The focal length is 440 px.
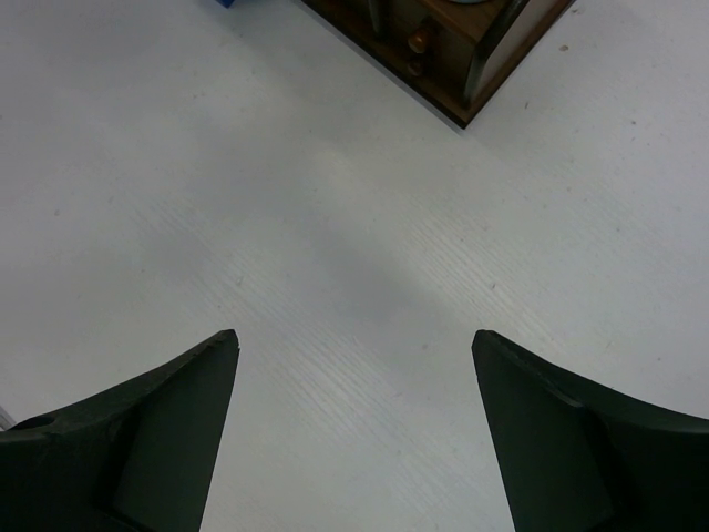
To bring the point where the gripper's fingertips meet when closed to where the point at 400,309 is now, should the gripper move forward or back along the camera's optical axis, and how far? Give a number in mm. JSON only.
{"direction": "forward", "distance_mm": 164}

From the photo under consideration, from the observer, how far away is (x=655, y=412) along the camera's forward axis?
7.8cm

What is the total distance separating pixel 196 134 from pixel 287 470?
10.30 inches

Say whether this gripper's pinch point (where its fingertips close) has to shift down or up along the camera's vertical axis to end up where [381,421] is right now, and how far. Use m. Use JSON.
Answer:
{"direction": "down", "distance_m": 0.086}

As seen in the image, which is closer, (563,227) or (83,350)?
(563,227)

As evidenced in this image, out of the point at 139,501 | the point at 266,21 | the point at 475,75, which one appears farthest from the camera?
the point at 266,21

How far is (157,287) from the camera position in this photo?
0.333m

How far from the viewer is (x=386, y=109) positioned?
1.035ft

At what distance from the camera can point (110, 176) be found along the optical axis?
13.33 inches

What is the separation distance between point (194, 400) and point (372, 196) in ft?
0.752

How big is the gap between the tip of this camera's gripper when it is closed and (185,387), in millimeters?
60

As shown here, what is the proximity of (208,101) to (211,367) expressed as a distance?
0.888ft

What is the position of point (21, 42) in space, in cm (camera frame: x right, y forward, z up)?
(-27.3, 34.8, 18.3)

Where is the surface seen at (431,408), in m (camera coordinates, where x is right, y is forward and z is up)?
(0.051, 0.309, -0.099)

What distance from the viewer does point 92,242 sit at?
339 mm

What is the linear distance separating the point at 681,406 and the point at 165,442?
0.331 metres

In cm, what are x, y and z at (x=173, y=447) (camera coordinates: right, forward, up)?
(-4.2, 9.8, -4.0)

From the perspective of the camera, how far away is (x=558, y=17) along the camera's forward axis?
0.973ft

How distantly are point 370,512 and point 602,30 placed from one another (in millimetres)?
379

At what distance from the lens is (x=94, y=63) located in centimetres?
34.1

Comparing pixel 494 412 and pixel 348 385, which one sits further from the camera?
pixel 348 385

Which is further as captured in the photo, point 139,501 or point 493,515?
point 493,515

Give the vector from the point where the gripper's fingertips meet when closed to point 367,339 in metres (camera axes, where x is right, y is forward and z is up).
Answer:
(0.007, 0.166, -0.028)

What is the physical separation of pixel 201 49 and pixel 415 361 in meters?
0.286

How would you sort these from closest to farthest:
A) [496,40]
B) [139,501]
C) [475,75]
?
[139,501] < [496,40] < [475,75]

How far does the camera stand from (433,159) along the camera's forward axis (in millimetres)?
311

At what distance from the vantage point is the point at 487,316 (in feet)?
1.004
